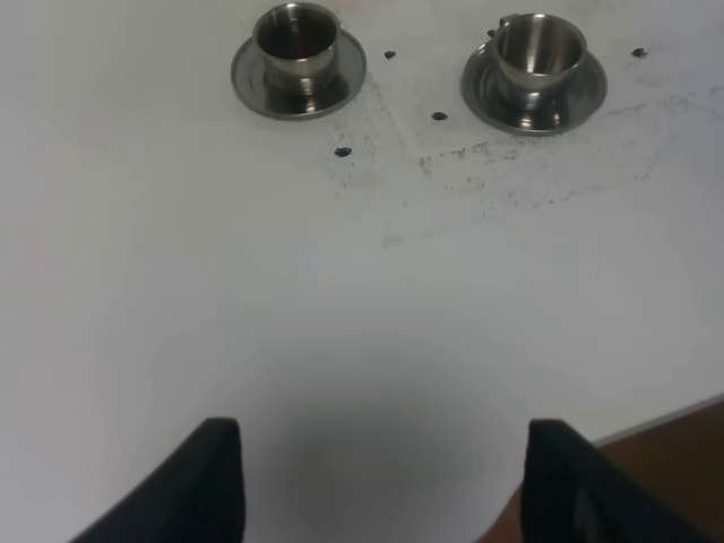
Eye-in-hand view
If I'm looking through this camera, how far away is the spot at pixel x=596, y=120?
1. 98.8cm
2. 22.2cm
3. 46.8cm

3. 46.8cm

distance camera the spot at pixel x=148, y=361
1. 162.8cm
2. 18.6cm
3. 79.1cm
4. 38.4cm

4. 38.4cm

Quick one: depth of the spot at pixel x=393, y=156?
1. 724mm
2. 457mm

2. 457mm

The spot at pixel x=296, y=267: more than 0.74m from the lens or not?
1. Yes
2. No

2. No

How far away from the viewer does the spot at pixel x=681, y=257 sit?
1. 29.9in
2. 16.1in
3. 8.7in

2. 16.1in

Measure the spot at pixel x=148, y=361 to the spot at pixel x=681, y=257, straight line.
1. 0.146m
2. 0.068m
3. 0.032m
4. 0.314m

4. 0.314m

